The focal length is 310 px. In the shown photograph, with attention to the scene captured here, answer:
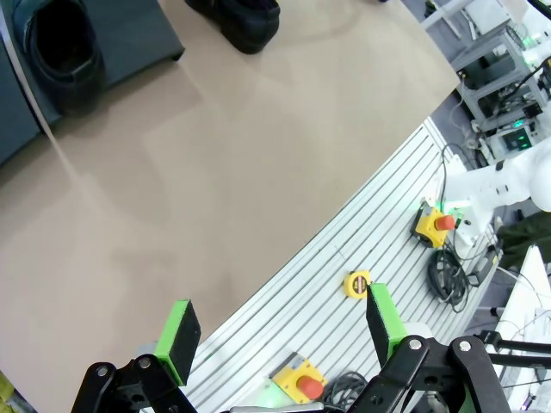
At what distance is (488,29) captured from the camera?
2.48m

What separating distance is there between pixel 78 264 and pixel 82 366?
0.468 feet

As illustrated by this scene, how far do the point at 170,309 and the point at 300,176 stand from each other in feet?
0.92

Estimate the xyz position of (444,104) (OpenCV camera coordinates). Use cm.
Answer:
(129.1, -82.6, 208.5)

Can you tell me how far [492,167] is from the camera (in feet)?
2.17

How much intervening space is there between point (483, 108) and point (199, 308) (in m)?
2.66

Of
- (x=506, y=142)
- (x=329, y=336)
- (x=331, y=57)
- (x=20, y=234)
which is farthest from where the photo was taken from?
(x=506, y=142)

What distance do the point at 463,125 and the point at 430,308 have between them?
79.18 inches

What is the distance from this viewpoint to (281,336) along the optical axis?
1.921 ft

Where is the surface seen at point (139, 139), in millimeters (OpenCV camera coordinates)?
(-196, -101, 406)

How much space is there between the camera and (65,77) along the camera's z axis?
0.23 meters

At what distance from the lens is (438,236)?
70.2 cm

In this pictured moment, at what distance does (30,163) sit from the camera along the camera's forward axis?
0.34 meters

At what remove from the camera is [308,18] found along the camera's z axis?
0.56m

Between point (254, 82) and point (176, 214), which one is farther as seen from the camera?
point (254, 82)

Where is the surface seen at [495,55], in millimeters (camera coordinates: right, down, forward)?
(2030, -1454, 2142)

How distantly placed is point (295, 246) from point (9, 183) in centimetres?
44.4

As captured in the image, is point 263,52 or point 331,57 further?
point 331,57

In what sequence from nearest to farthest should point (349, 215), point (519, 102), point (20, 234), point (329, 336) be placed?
point (20, 234)
point (329, 336)
point (349, 215)
point (519, 102)

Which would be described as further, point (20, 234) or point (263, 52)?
point (263, 52)

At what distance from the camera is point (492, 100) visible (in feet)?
6.79

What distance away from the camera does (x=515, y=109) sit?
1.87 metres

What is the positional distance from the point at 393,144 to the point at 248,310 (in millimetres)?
432
